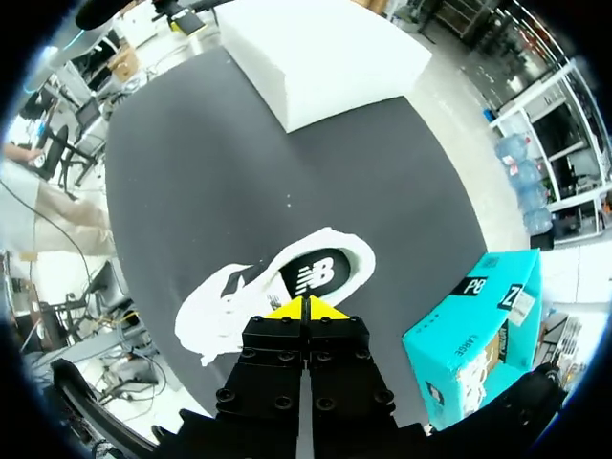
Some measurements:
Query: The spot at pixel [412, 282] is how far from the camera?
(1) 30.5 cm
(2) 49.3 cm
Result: 1
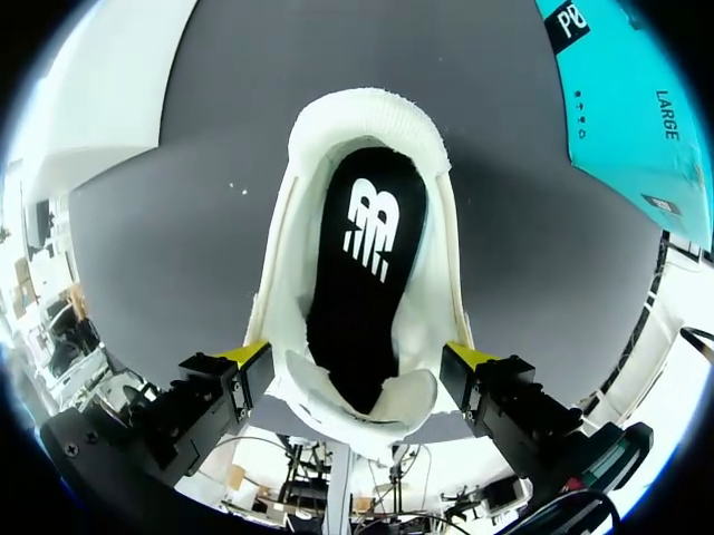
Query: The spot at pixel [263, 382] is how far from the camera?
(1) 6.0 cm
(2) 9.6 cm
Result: 2
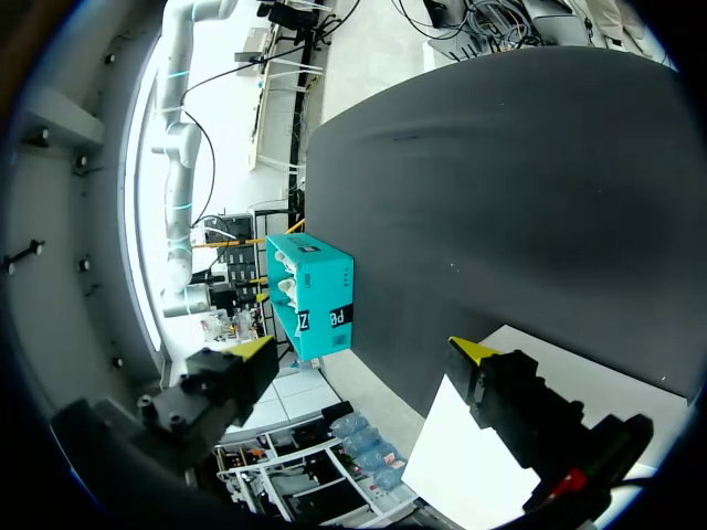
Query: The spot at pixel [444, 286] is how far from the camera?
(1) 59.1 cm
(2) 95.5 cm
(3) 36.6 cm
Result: 3
